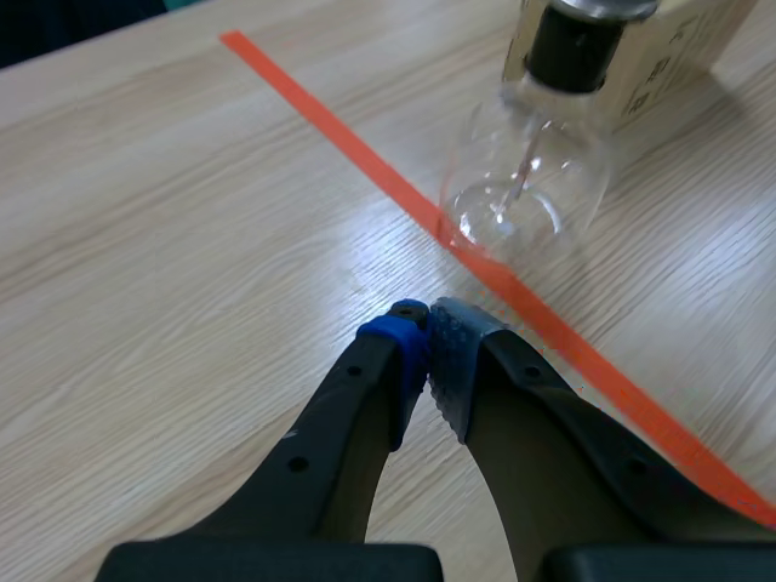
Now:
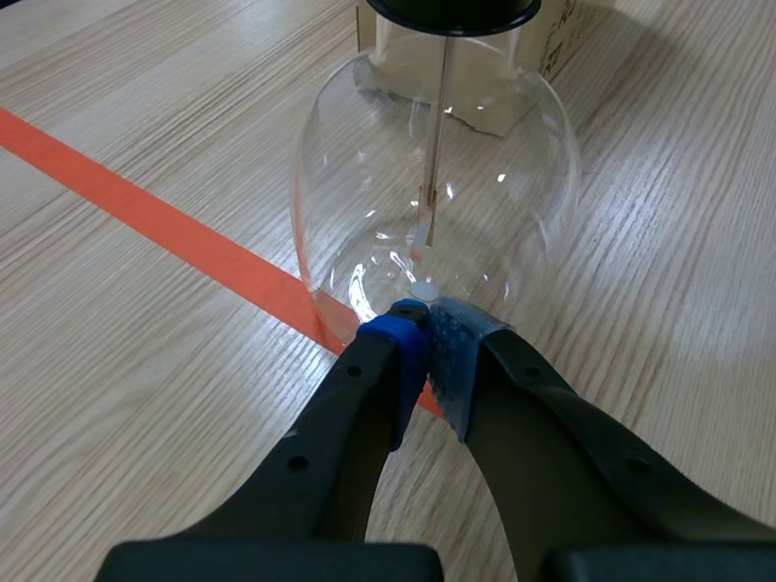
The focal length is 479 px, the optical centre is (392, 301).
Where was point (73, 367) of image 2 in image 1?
[297, 216]
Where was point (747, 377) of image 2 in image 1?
[690, 329]
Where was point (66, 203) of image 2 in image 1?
[299, 123]
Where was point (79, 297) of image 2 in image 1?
[303, 180]
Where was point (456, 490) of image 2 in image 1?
hidden
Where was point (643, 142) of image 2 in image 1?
[686, 175]
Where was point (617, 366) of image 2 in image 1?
[611, 300]
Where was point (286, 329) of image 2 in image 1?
[419, 227]
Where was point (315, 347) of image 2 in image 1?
[434, 241]
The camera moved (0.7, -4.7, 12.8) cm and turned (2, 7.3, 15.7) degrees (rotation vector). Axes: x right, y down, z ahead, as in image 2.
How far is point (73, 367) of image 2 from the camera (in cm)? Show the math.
Same point in image 1: (297, 216)
Lens distortion: small
Without the rotation = (297, 216) rotated by (-2, -7.3, -15.7) degrees = (215, 268)
Shift in x = 215 - 73 = 142 px
Pixels from centre = 215 - 392 = -177 px
Depth = (focal length · move right - pixels from centre · move ahead) / shift = (479 · 0.7 - (-177) · 12.8) / 142 = (335.3 - (-2265.6)) / 142 = 2600.9 / 142 = 18.3 cm
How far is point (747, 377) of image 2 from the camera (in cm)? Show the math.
Same point in image 1: (690, 329)
Lens distortion: small
Without the rotation = (690, 329) rotated by (-2, -7.3, -15.7) degrees = (611, 275)
Shift in x = 611 - 747 = -136 px
Pixels from centre = 611 - 392 = 219 px
Depth = (focal length · move right - pixels from centre · move ahead) / shift = (479 · 0.7 - 219 · 12.8) / (-136) = (335.3 - 2803.2) / (-136) = -2467.9 / (-136) = 18.1 cm
